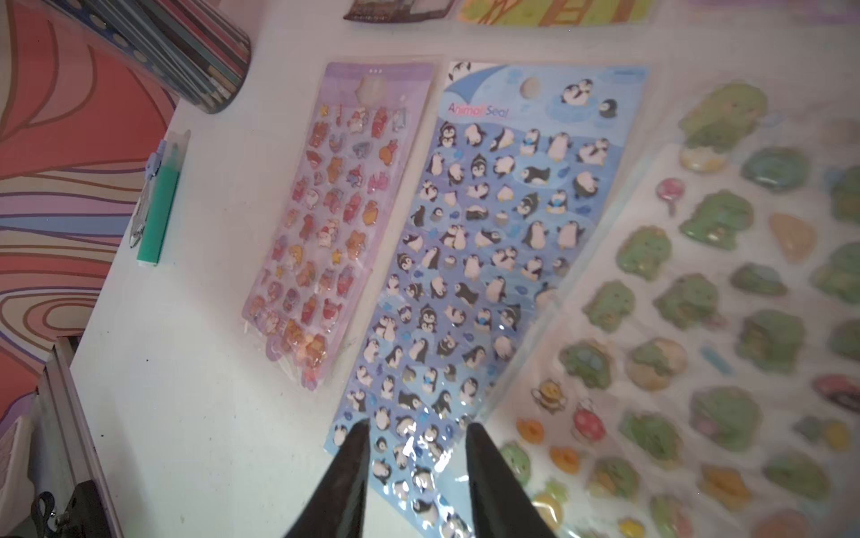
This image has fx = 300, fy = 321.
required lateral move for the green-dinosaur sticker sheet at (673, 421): right
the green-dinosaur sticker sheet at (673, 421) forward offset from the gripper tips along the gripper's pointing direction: 1.4 cm
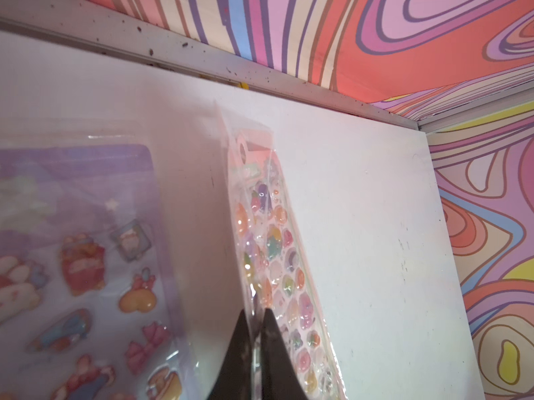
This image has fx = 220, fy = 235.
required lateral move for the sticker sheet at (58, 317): left
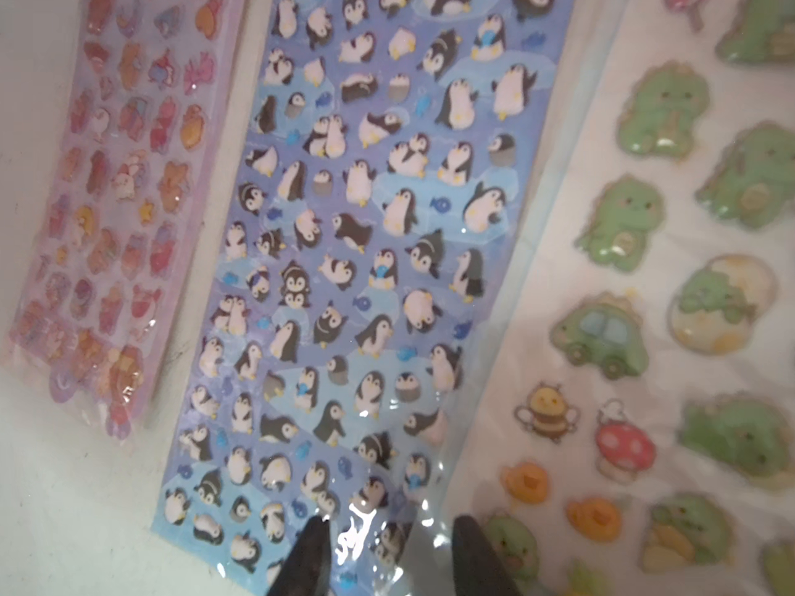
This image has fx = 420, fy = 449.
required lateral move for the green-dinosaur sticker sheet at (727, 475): right
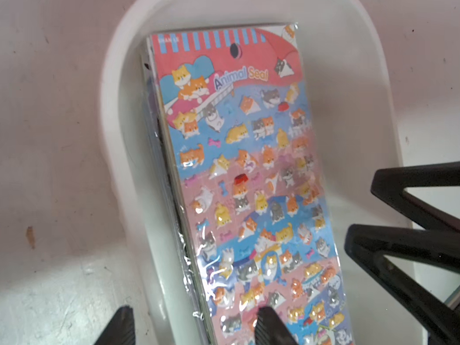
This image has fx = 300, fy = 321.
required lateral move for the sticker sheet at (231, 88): right
